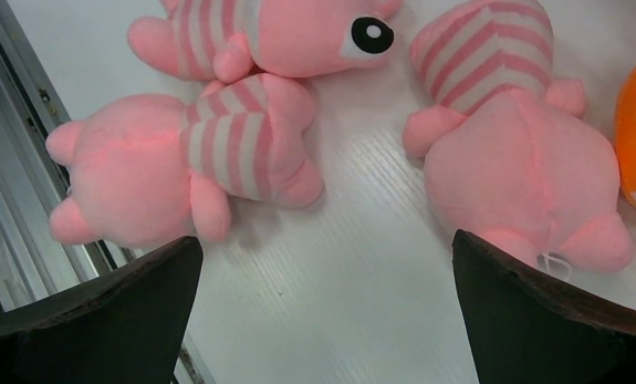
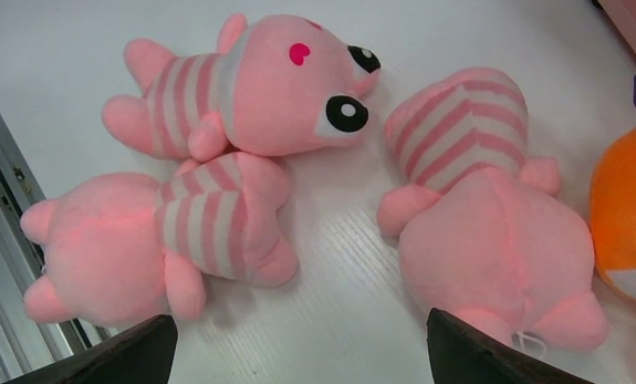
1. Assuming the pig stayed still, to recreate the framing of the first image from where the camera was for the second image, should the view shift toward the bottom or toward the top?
toward the bottom
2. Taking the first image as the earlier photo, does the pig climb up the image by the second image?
no
